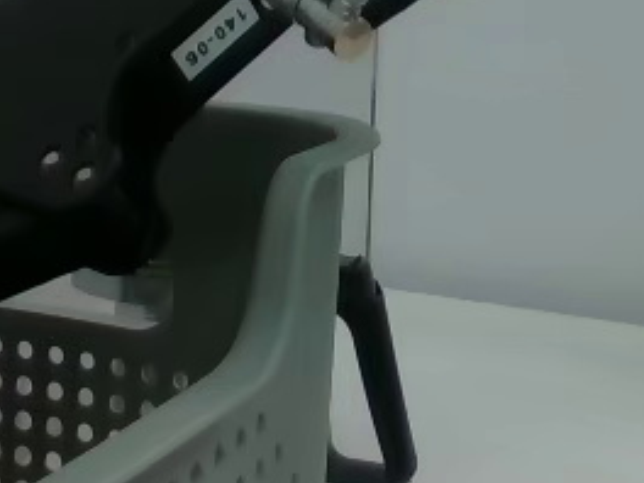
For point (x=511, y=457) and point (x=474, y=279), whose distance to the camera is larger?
point (x=474, y=279)

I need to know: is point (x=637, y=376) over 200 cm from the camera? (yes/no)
no

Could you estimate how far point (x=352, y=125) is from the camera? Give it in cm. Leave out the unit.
35.2

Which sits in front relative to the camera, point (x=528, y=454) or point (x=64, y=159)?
point (x=64, y=159)

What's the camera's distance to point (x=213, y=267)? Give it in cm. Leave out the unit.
38.7

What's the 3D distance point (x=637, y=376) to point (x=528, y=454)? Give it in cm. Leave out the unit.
13.6

